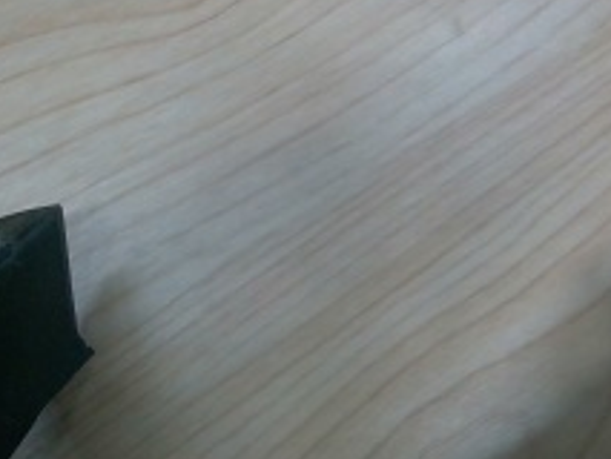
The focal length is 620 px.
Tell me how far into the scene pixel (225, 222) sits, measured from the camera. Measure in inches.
4.1 inches

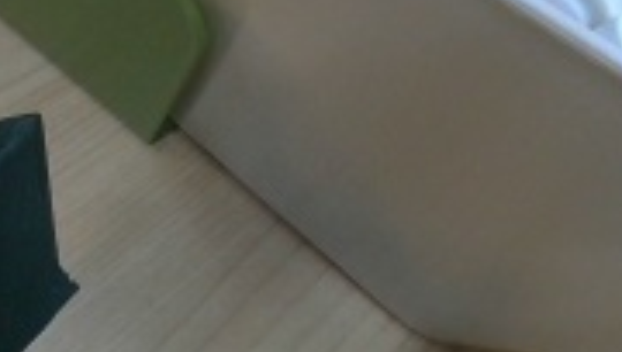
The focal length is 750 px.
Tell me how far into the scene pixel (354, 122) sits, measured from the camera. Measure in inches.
5.2 inches

